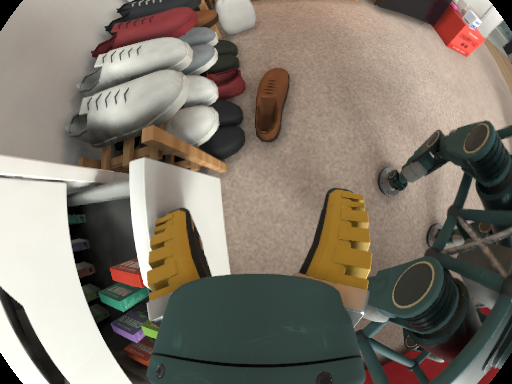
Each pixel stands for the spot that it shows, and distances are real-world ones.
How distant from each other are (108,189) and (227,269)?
0.587ft

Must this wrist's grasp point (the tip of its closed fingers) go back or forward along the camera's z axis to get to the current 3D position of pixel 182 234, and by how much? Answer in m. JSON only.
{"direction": "back", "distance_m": 0.026}

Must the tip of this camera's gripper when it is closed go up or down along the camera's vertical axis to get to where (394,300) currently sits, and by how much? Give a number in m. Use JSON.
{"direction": "down", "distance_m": 0.102}

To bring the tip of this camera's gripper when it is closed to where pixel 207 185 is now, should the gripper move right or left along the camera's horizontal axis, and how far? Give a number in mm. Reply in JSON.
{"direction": "left", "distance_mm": 57}

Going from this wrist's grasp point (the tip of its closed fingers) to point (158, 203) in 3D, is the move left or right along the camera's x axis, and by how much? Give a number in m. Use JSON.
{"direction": "left", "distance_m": 0.069}

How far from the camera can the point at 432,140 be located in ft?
0.854

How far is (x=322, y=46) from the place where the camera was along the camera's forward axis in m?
0.534

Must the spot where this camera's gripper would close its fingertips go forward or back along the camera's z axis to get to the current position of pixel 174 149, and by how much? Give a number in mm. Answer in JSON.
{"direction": "forward", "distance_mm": 167}

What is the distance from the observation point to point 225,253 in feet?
0.764

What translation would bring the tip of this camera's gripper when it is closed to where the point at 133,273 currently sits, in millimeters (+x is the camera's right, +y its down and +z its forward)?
(-139, 72, 42)

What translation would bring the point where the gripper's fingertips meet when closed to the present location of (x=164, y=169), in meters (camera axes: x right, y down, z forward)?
(-0.070, -0.037, 0.007)

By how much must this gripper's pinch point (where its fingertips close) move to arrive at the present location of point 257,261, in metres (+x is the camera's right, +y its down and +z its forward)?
(0.003, 0.202, 0.437)

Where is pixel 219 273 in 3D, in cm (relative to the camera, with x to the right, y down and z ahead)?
(-4.4, 9.9, 20.2)

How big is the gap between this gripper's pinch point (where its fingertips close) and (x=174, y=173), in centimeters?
7.9

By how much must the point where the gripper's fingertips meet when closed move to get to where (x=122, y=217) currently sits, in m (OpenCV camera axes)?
(-0.239, 0.025, 0.145)

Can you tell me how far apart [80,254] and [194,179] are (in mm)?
446

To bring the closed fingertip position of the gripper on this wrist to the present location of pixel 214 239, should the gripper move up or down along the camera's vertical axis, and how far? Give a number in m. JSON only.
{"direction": "down", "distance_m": 0.035}

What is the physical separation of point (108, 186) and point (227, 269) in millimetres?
181

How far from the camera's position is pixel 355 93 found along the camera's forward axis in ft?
1.684

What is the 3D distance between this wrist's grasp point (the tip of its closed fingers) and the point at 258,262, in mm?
482
